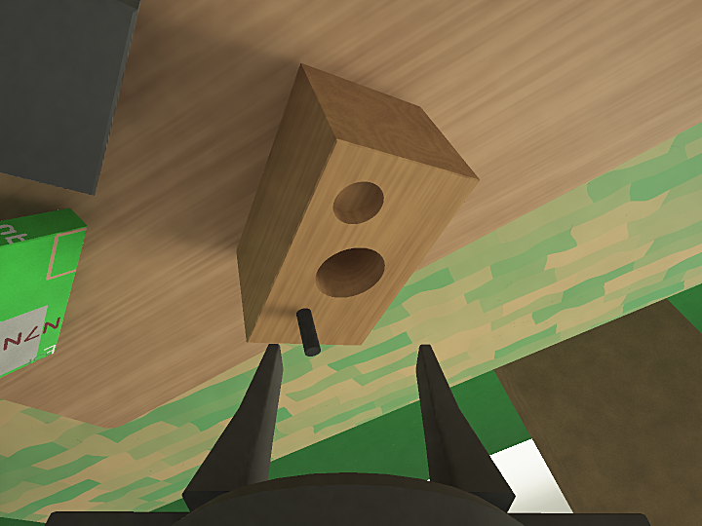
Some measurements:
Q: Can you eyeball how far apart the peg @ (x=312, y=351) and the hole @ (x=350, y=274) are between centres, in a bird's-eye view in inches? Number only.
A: 1.1
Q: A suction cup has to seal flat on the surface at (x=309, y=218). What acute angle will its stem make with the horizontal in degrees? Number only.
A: 89
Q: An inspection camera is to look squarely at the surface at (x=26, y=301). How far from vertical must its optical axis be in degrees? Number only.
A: 41
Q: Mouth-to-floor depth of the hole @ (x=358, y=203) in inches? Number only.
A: 0.3
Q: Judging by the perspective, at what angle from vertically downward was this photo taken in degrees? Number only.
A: 49
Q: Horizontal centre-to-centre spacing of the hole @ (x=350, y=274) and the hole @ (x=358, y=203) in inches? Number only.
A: 1.4
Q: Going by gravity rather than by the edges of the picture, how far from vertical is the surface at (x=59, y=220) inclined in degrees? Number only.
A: 0
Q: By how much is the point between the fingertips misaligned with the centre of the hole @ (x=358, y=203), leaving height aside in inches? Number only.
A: 1.2
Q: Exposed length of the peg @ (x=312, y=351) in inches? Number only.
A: 0.8
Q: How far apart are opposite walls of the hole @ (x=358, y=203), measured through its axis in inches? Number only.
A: 0.7
